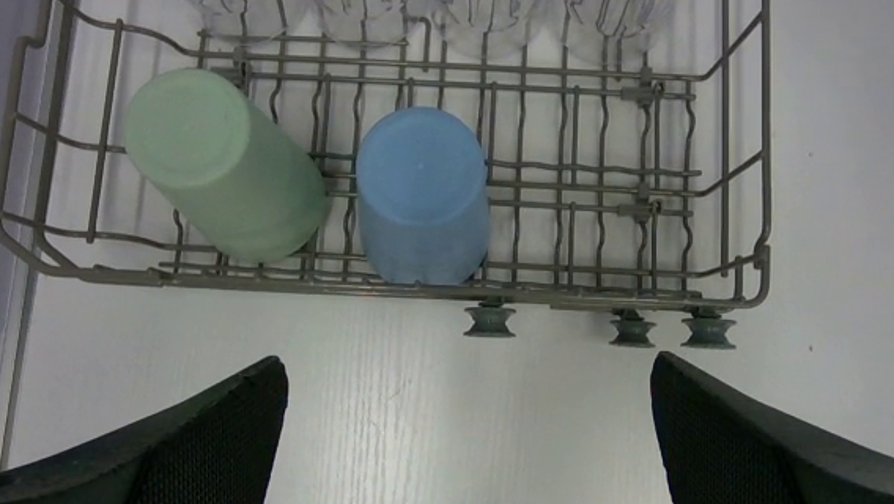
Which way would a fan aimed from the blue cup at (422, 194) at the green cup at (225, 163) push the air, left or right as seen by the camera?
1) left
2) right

1

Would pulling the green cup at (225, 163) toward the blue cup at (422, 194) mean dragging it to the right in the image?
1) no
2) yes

2

